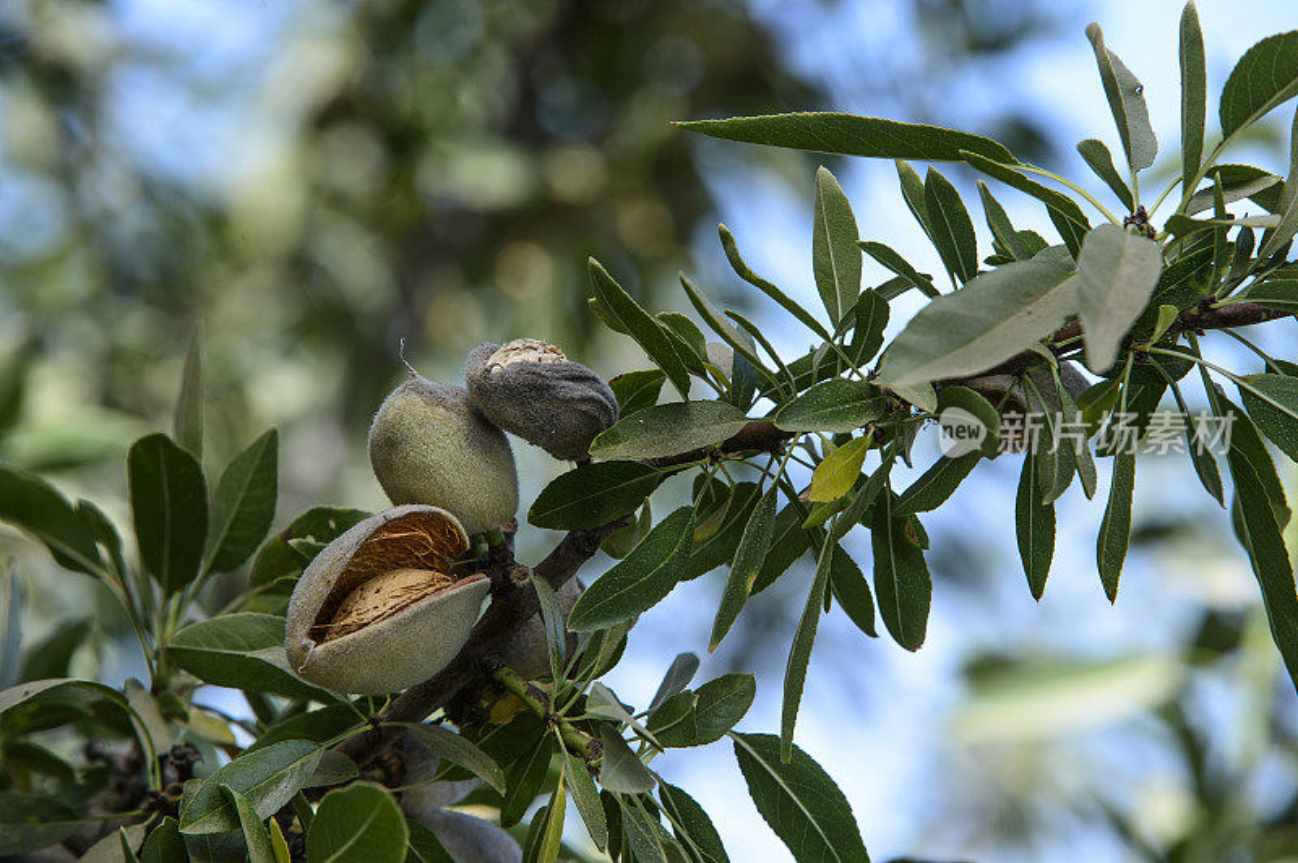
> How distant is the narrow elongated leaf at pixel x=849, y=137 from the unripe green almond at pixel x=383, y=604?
about 4.8 inches
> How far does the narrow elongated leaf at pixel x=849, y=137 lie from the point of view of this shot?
about 13.0 inches
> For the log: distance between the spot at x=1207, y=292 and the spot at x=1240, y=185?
about 0.8 inches
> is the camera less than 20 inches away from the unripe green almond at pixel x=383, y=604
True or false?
true
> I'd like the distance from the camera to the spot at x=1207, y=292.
about 13.3 inches
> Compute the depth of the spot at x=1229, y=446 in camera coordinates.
about 13.8 inches
